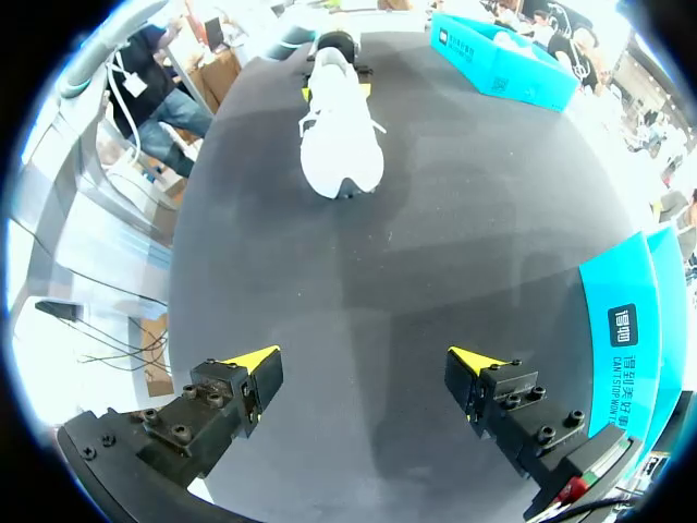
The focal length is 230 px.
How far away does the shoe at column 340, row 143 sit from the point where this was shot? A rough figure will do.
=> 0.22 meters
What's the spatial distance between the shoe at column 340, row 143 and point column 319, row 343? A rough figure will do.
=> 0.22 meters
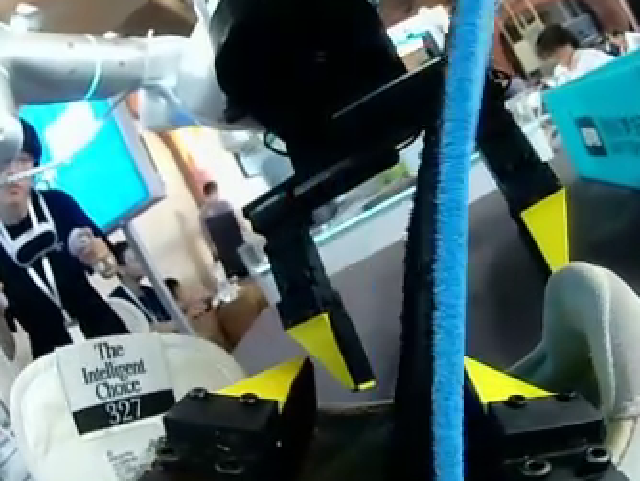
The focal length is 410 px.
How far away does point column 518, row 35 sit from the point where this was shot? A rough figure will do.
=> 5.36 meters
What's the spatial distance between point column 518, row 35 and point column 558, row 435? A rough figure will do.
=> 7.01 meters
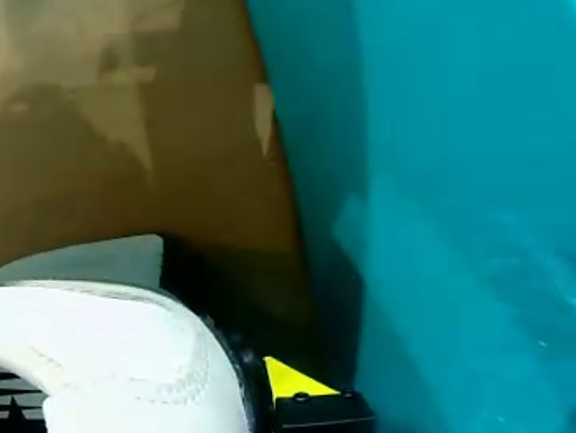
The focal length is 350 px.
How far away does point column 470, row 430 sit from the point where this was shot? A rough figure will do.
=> 0.07 meters
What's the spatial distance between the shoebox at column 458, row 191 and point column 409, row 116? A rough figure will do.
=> 0.02 meters
